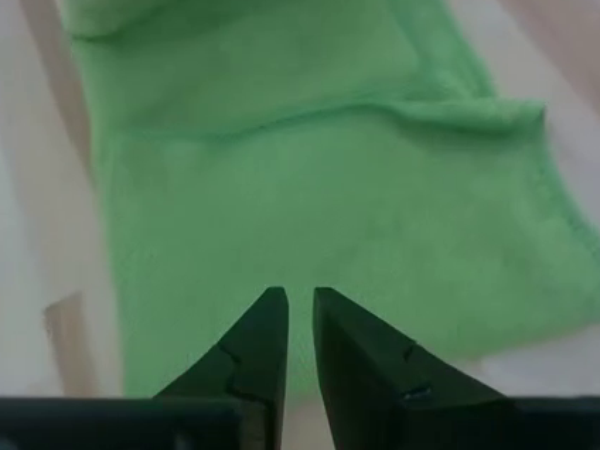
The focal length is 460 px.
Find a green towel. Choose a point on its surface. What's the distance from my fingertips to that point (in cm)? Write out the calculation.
Where the fingertips would meet: pixel (298, 303), depth ≈ 10.9 cm
Green towel: pixel (324, 208), depth ≈ 16.7 cm
Forward = object depth − fingertip depth = 16.7 − 10.9 = 5.8 cm
Right of the fingertips ≈ 1.5 cm
Down from the fingertips ≈ -2.4 cm
Total distance = √(forward² + right² + down²) = √(5.8² + 1.5² + (-2.4)²) = 6.5 cm
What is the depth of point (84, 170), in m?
0.190
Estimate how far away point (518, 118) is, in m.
0.169
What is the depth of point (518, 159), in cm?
16.6
